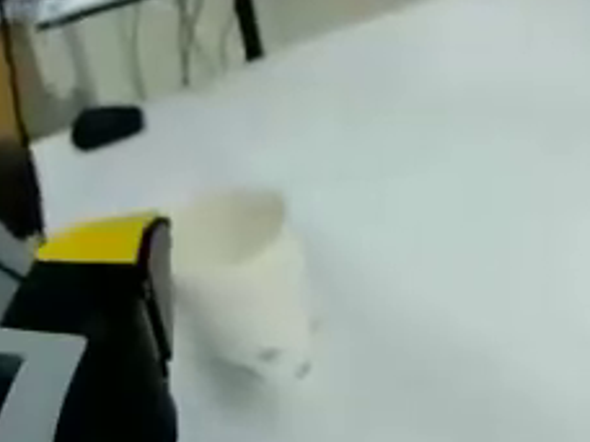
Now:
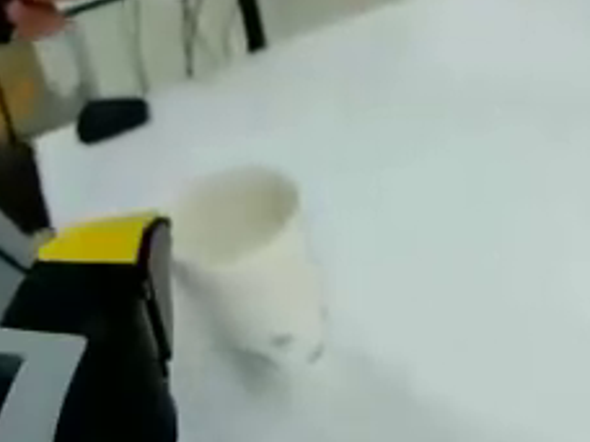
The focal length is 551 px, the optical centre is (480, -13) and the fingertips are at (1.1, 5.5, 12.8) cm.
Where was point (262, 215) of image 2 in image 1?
[251, 228]
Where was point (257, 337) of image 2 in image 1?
[244, 350]
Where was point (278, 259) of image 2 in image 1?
[267, 272]
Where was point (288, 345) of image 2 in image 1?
[275, 359]
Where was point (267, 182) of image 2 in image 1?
[256, 195]
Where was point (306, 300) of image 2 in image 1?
[295, 314]
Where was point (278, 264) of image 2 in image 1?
[266, 277]
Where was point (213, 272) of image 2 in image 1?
[200, 284]
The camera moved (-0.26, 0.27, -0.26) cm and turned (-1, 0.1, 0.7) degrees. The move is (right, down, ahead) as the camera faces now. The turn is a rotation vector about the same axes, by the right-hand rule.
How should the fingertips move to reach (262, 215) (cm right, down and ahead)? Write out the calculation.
Same point in image 1: (251, 228)
Lens distortion: too large to triangulate
Depth by eye ≈ 23.4 cm
Right of the camera ≈ -10.5 cm
Down from the camera ≈ 11.0 cm
Offset = (right, down, depth) - fingertips = (-10.5, 11.0, 23.4) - (1.1, 5.5, 12.8) = (-11.6, 5.5, 10.6) cm
Would the fingertips close on that exact spot? no
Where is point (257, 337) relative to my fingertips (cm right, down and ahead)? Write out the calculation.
Same point in image 1: (244, 350)
Lens distortion: too large to triangulate
Depth by eye ≈ 20.3 cm
Right of the camera ≈ -10.4 cm
Down from the camera ≈ 16.3 cm
Offset = (right, down, depth) - fingertips = (-10.4, 16.3, 20.3) - (1.1, 5.5, 12.8) = (-11.5, 10.8, 7.5) cm
Would the fingertips close on that exact spot? no
